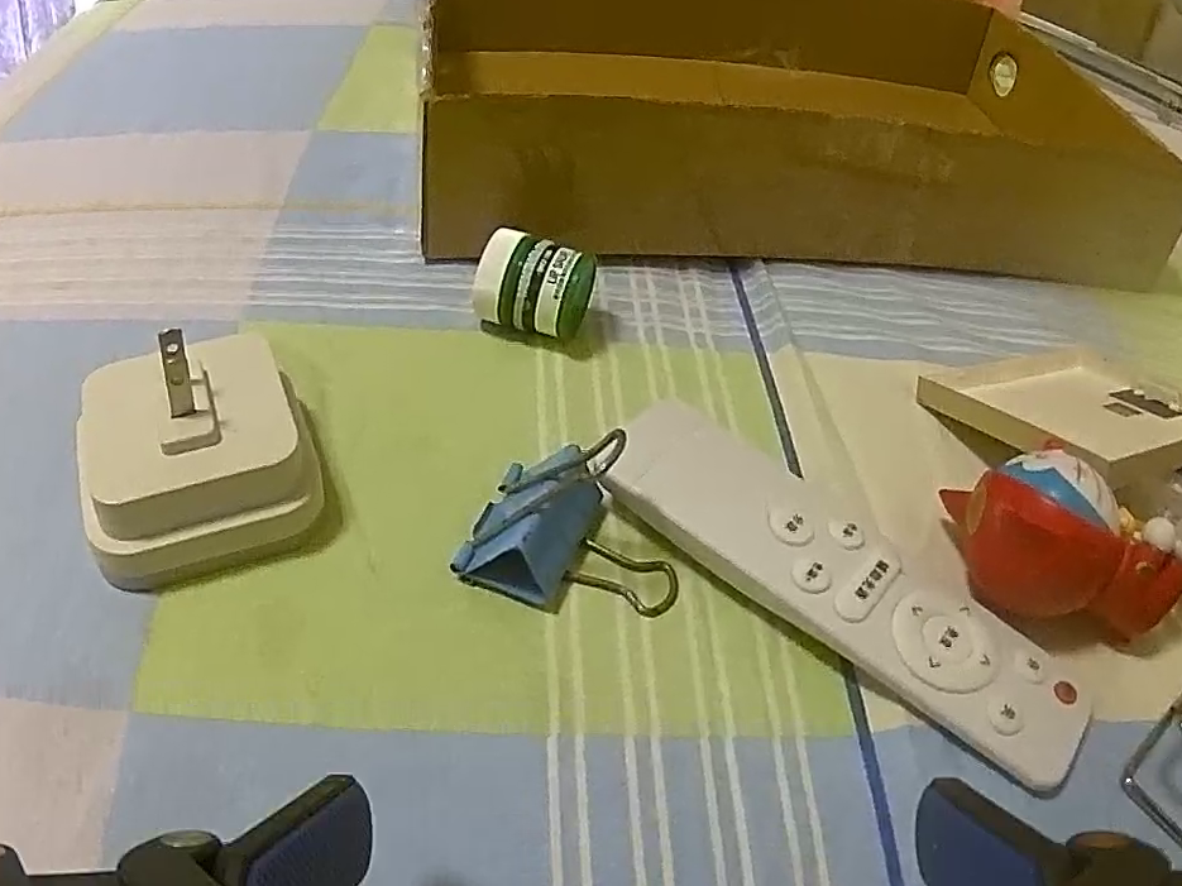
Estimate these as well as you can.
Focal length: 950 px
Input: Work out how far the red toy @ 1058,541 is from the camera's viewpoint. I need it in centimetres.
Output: 22.1 cm.
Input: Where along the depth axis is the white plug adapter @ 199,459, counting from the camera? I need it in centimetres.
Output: 20.9 cm.
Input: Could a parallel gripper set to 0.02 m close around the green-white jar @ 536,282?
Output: No.
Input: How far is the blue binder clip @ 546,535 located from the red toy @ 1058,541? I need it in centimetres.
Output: 12.7 cm.
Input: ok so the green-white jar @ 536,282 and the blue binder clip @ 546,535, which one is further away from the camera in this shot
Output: The green-white jar.
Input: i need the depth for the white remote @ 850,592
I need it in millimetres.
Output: 229 mm.
